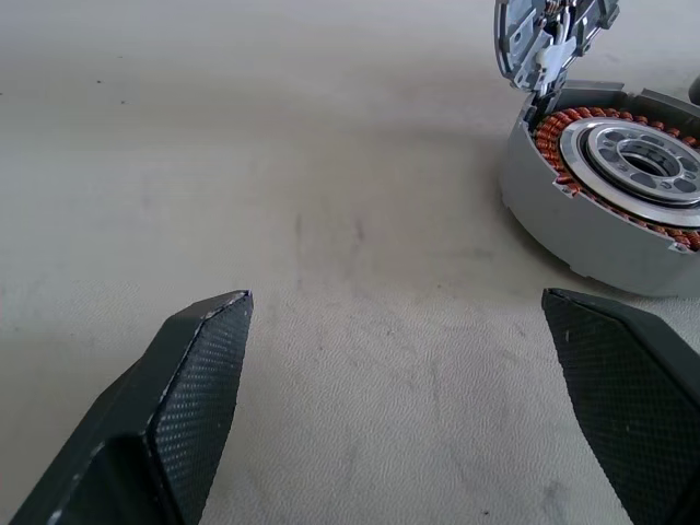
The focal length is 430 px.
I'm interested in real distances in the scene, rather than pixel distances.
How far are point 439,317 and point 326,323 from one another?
0.028 m

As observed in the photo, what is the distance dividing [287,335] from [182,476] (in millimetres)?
40

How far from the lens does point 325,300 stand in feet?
0.347

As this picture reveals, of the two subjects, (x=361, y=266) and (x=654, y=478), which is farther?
(x=361, y=266)

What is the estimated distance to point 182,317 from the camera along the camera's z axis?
0.075 meters

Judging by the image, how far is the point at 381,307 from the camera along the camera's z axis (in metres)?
0.106

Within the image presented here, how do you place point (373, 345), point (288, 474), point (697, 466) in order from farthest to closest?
1. point (373, 345)
2. point (288, 474)
3. point (697, 466)

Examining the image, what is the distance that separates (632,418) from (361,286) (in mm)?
63

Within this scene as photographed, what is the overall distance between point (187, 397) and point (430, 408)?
0.050 meters

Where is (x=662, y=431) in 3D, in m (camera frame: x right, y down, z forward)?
(0.045, 0.024, 0.061)

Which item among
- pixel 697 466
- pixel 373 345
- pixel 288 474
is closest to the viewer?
pixel 697 466

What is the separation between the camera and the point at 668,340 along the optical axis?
66 mm

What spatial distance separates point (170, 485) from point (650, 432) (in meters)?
0.070

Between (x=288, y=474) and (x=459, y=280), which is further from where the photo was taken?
(x=459, y=280)

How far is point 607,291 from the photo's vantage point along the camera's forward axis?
4.51 inches

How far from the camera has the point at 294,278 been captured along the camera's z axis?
10.9 cm

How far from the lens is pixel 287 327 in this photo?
99 mm

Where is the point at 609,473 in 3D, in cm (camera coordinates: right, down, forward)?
(4.4, 3.5, 7.2)

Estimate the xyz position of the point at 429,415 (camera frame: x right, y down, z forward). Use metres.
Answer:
(0.016, 0.031, 0.089)

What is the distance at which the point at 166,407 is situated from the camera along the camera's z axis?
5.8 cm

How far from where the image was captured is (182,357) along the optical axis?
0.064 metres

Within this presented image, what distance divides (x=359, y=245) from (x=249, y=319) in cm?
3.9

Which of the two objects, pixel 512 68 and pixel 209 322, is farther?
pixel 512 68
